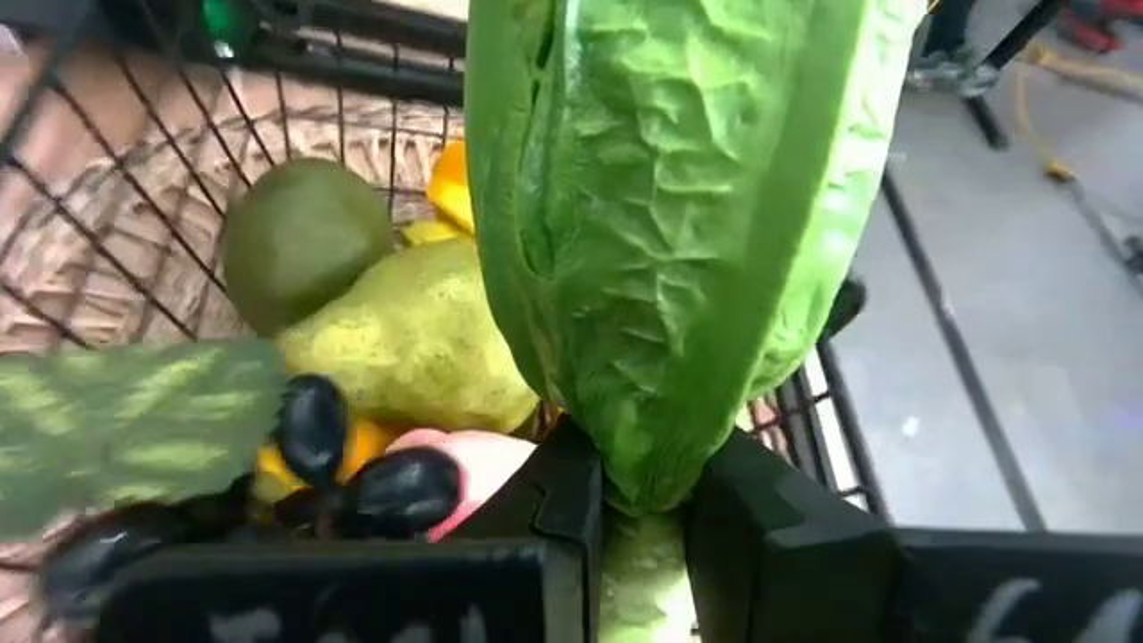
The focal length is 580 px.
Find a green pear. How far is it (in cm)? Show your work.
Pixel: (402, 340)
Endpoints: (367, 270), (429, 426)
Size in pixels = √((429 − 367)² + (426 − 270)²) = 168 px
Actual size ≈ 6.0 cm
Distance = focal length × actual size ÷ size in pixels = 580 × 6.0 ÷ 168 = 20.7 cm
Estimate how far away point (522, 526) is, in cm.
6.1
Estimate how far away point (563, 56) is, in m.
0.07
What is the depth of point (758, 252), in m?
0.07
